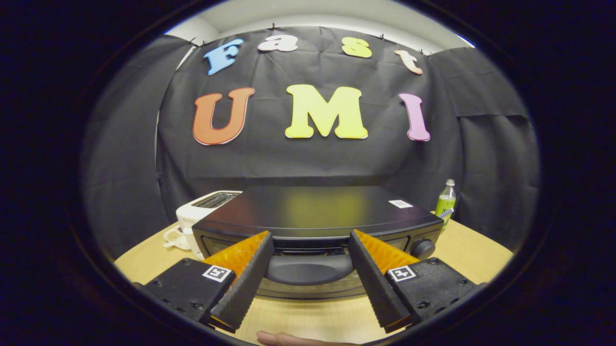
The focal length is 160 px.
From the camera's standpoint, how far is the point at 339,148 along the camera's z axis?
596mm

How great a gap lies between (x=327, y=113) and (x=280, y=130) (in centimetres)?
20.6

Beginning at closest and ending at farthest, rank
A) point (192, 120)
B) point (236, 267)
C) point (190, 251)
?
point (236, 267), point (190, 251), point (192, 120)

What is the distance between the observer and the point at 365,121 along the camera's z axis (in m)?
0.607

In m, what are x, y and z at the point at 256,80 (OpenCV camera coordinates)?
(-0.260, -0.525, 0.560)

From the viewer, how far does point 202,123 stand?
0.541 m

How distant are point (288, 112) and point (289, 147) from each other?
174 mm

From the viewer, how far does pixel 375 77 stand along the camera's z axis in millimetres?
616

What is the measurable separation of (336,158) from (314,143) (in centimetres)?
10.6

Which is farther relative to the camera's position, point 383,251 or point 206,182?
point 206,182

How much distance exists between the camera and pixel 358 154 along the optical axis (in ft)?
1.970

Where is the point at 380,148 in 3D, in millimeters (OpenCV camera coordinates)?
(286, -147, 604)

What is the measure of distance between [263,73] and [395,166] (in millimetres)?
793

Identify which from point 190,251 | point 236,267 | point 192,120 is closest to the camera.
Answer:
point 236,267

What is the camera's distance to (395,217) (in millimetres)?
176

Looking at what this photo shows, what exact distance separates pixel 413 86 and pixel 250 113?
0.889m

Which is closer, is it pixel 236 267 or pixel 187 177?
pixel 236 267

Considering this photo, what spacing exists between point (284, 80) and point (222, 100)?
0.304 metres

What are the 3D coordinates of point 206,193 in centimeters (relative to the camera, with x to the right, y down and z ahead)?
(-46.0, 7.3, 57.2)

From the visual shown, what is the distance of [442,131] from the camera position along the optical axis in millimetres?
623

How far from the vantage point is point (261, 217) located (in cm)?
18.1

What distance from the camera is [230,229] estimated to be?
14.4 centimetres

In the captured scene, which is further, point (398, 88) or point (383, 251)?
point (398, 88)
